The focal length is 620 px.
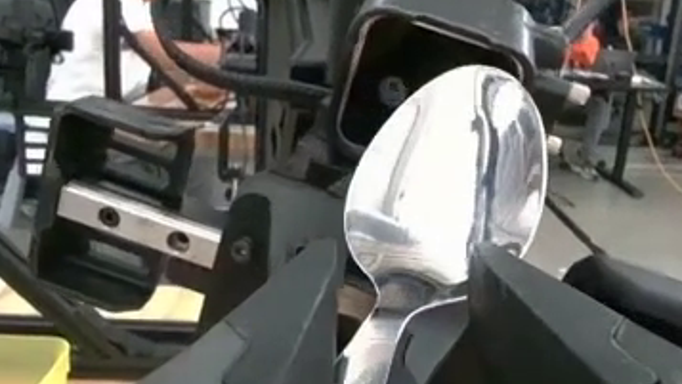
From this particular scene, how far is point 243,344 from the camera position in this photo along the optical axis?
0.068 meters

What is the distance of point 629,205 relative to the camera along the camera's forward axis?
297.8cm

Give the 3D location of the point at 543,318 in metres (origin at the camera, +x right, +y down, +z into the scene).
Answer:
(0.025, 0.016, 0.077)

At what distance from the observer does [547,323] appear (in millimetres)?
76

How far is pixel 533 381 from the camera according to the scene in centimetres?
8.0

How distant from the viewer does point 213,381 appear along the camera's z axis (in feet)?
0.200

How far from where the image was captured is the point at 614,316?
0.254 feet

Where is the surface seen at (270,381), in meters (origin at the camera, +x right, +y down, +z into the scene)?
(-0.007, 0.018, 0.061)

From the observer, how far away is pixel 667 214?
9.443ft

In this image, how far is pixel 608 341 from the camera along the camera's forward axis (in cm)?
7.1

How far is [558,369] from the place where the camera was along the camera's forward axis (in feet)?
0.239
